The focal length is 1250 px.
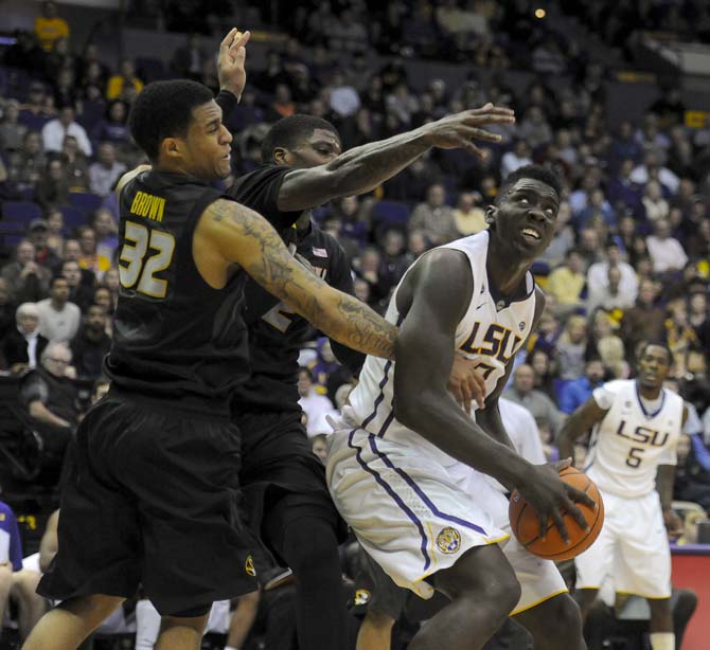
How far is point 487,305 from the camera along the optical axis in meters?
4.20

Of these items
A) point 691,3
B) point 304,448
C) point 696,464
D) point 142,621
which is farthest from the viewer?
point 691,3

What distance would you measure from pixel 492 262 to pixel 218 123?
1052 mm

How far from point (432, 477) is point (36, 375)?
521cm

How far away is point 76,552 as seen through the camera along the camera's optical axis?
3836 mm

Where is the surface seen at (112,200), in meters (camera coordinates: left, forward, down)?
(2.47, 12.70, -1.27)

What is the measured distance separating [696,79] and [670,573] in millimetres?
15857

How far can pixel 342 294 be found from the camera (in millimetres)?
3750

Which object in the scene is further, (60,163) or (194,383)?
(60,163)

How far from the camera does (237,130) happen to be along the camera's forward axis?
1523 centimetres

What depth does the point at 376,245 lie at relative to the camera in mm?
13977

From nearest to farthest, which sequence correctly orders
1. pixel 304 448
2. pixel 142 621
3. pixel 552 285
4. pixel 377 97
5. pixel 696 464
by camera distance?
pixel 304 448 < pixel 142 621 < pixel 696 464 < pixel 552 285 < pixel 377 97

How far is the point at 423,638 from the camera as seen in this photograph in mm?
3715

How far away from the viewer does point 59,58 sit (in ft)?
49.0

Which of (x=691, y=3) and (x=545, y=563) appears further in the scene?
(x=691, y=3)

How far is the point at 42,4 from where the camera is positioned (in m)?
17.1

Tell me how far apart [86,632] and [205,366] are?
92 centimetres

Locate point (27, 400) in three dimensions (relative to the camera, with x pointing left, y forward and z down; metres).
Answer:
(2.25, 8.54, 0.52)

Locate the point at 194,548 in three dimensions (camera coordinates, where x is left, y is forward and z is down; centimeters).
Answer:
(49, 377, 68)

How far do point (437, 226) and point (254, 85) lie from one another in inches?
155

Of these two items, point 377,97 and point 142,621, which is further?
point 377,97

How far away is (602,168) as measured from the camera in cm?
1812

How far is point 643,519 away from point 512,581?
4502mm
